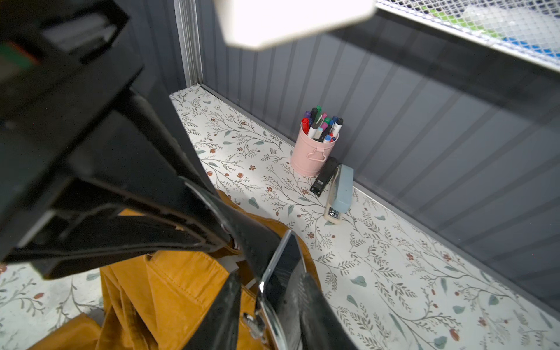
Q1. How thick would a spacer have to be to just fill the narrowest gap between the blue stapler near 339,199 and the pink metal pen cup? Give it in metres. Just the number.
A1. 0.038

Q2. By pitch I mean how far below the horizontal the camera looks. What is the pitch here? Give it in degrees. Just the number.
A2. 48

